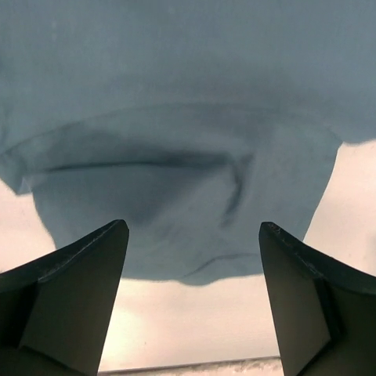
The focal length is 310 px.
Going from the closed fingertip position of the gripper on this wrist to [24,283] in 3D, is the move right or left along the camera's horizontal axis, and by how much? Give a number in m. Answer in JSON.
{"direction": "left", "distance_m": 0.042}

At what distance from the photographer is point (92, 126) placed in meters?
0.186

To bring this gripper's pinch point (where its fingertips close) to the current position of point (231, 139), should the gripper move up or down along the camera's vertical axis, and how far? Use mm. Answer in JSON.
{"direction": "up", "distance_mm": 50}

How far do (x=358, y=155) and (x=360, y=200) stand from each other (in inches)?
1.66

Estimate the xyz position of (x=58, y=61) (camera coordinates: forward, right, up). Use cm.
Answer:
(16.7, -6.9, 6.8)

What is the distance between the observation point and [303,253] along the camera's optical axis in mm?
98

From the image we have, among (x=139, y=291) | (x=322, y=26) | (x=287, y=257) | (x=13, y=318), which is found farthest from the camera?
(x=139, y=291)

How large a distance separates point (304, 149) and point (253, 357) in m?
0.244

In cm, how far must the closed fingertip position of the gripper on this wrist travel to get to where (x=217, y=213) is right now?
7.9

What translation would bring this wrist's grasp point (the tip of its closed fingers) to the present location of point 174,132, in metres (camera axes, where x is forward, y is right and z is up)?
(0.043, -0.011, 0.054)

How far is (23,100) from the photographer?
0.175 metres

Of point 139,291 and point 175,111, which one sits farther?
point 139,291

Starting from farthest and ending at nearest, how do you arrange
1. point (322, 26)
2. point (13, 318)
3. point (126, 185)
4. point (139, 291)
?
point (139, 291), point (126, 185), point (322, 26), point (13, 318)

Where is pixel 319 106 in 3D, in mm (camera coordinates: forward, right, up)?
(190, 83, 52)

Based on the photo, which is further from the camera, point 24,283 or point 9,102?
point 9,102

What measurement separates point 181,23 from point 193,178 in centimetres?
9.3

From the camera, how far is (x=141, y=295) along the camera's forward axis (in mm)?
262

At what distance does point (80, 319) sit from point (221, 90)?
141mm

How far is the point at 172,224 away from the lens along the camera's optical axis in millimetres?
227

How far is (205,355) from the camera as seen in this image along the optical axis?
31.5cm

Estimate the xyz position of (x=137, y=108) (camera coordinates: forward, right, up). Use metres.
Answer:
(0.183, -0.029, 0.047)

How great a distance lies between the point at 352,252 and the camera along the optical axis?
26.4 cm

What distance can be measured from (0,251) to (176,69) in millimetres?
178

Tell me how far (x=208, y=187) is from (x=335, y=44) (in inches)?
4.60

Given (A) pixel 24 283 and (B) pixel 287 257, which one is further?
(B) pixel 287 257

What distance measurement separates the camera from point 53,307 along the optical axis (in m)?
0.081

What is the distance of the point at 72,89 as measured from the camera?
6.89 inches
